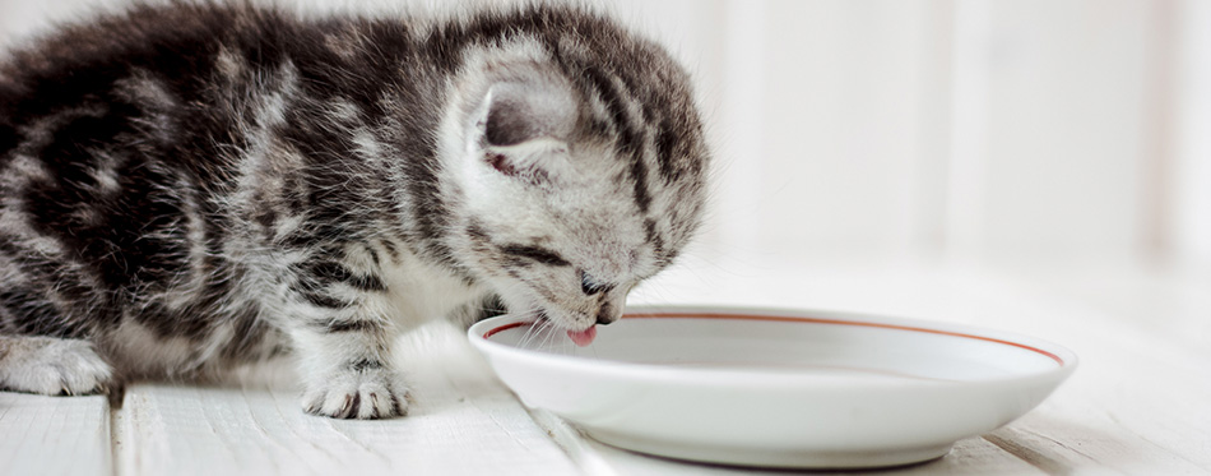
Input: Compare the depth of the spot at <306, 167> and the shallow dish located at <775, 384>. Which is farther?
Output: The spot at <306, 167> is more distant.
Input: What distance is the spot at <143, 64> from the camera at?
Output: 20 in.
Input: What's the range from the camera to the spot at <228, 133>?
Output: The depth is 20 in.
